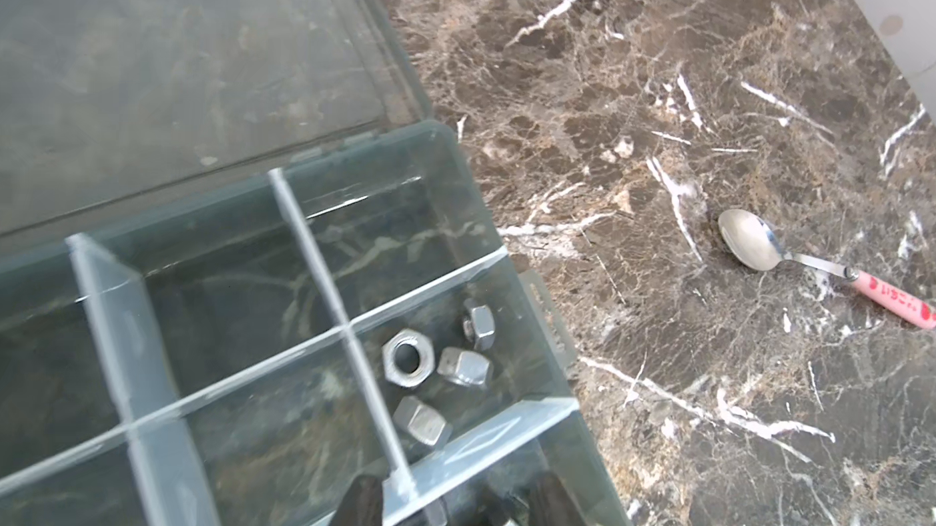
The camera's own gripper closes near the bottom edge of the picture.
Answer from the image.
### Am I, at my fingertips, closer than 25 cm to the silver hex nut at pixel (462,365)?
yep

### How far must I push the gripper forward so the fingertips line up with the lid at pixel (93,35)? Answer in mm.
190 mm

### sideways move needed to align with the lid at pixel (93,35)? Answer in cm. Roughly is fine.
left by 18 cm

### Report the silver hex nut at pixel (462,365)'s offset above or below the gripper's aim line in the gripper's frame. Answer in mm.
down by 48 mm

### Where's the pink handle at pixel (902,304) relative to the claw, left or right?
right

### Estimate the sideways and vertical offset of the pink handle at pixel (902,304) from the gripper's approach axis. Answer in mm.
right by 300 mm, then down by 78 mm

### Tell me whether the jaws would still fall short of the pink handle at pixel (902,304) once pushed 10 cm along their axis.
yep

